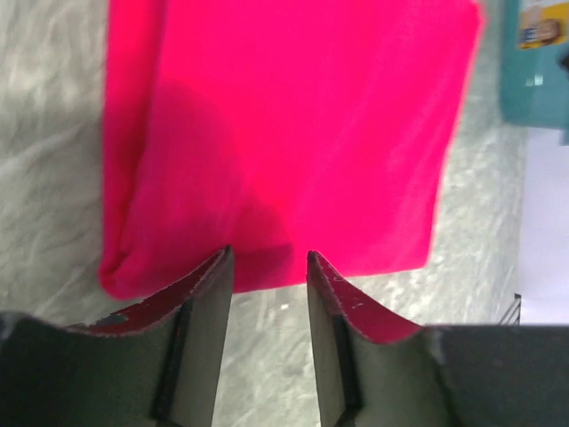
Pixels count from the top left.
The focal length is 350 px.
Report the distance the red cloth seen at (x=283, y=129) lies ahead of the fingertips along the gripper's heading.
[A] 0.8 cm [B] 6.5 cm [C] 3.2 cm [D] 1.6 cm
[B] 6.5 cm
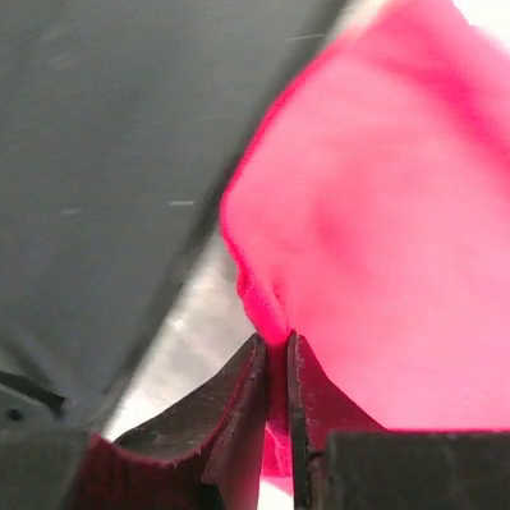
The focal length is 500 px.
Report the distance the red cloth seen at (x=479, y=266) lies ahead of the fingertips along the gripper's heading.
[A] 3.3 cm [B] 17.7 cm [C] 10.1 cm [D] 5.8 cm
[A] 3.3 cm
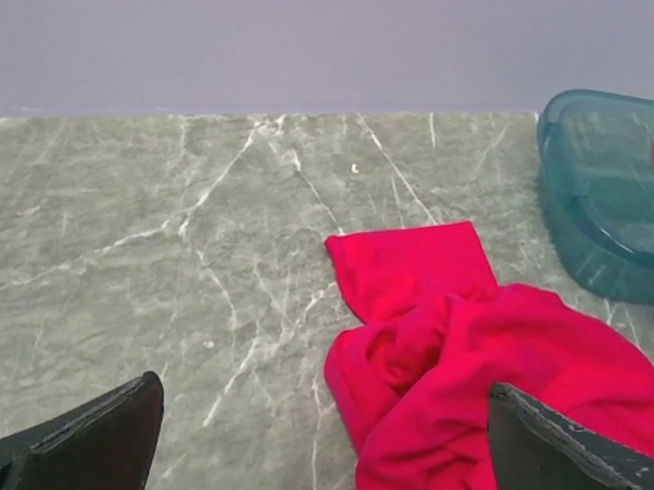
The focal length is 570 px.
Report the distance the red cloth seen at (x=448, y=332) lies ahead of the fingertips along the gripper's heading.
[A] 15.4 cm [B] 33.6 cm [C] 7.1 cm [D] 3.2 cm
[A] 15.4 cm
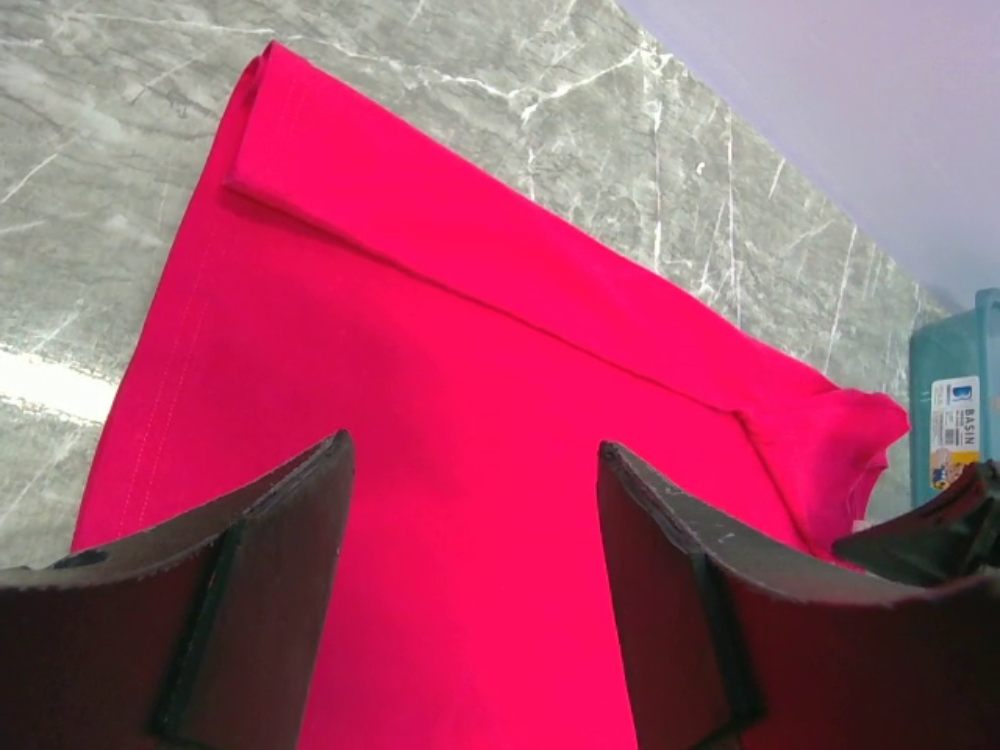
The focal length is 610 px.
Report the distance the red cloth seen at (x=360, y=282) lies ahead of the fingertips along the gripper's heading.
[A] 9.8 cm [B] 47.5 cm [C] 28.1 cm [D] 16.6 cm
[D] 16.6 cm
